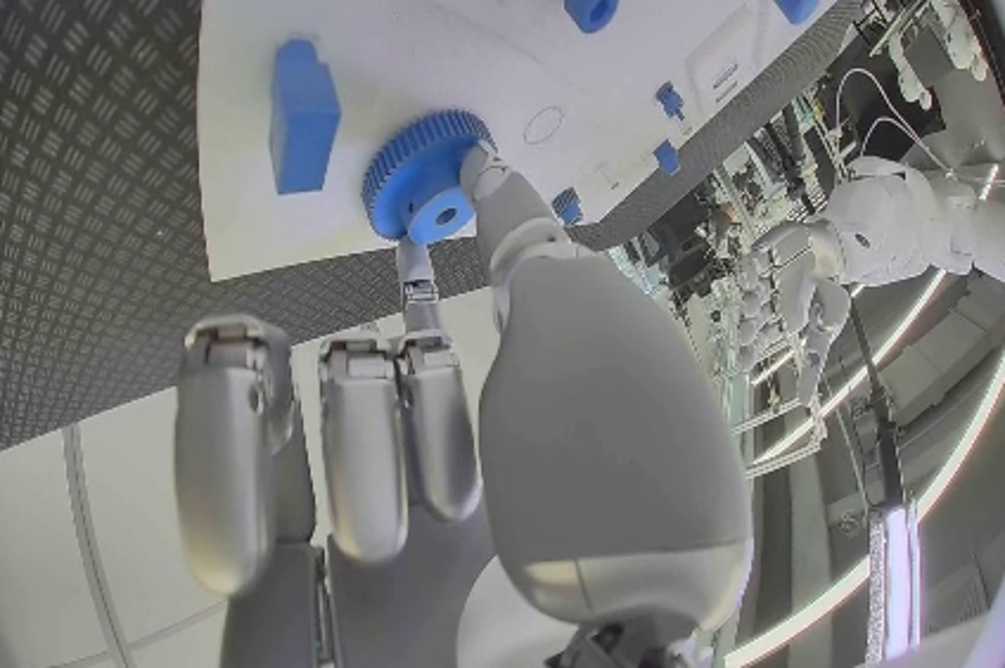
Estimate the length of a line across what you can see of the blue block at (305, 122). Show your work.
Actual size ≈ 3.2 cm
Endpoints: (305, 39), (305, 190)
Apparent size = 190 - 39 = 151 px
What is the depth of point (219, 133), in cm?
6.6
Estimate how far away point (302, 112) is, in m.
0.056
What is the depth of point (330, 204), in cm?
12.2
